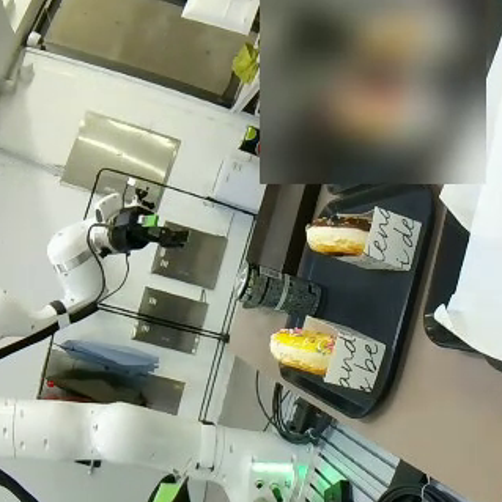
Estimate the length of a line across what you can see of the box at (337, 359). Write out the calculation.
True size ≈ 5.7 cm
Edge pixels: (330, 383), (347, 329)
Size in the image = √((347 - 330)² + (383 - 329)²) = 57 px
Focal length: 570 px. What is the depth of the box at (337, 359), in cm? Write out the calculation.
Distance from the camera = focal length · true size / size in the image = 570 · 5.7 / 57 = 57.0 cm
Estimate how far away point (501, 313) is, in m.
0.397
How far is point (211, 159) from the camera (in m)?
3.903
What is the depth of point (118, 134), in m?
3.734
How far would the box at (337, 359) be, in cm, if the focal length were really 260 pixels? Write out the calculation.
Distance from the camera = focal length · true size / size in the image = 260 · 5.7 / 57 = 26.0 cm
